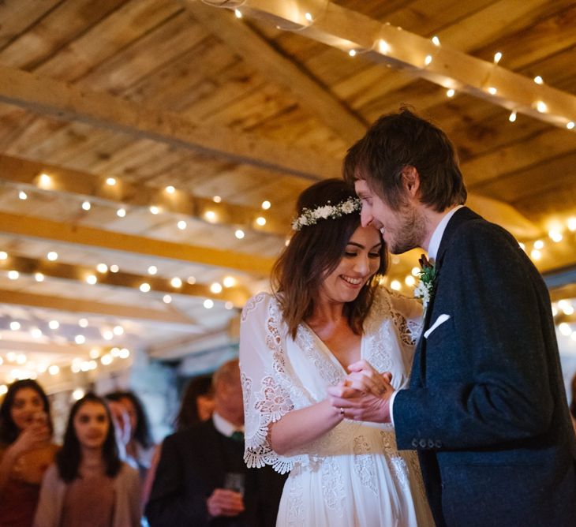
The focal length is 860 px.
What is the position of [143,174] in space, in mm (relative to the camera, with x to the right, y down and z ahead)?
(-1023, -627, 6105)

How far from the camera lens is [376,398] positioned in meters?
1.84

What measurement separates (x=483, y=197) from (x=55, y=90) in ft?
9.03

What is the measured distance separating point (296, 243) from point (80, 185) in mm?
3006

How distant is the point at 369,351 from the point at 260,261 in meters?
4.47

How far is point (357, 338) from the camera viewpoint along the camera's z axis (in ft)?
8.36

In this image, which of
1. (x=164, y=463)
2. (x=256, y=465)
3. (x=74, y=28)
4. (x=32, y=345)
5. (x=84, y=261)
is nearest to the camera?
(x=256, y=465)

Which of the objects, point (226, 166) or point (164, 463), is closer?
point (164, 463)

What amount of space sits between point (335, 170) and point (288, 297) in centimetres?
281

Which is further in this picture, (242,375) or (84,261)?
(84,261)

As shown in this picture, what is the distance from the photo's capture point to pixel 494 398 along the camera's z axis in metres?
1.63

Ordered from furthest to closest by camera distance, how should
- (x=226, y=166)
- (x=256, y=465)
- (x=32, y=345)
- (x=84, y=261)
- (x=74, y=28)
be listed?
(x=32, y=345) > (x=84, y=261) > (x=226, y=166) > (x=74, y=28) > (x=256, y=465)

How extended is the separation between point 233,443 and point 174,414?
5.70m

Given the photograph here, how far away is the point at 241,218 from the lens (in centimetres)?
602

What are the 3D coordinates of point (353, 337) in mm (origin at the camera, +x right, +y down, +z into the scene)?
(192, 218, 2551)

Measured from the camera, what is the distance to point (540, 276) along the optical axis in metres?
1.83

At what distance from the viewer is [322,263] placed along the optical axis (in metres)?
2.54

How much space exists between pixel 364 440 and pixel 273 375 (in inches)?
11.9

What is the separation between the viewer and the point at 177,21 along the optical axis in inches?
189

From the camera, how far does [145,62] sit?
5.11 meters

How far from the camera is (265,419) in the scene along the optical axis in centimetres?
232

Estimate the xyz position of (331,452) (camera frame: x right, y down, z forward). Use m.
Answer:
(0.12, 0.51, 2.33)

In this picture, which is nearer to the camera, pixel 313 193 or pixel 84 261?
pixel 313 193
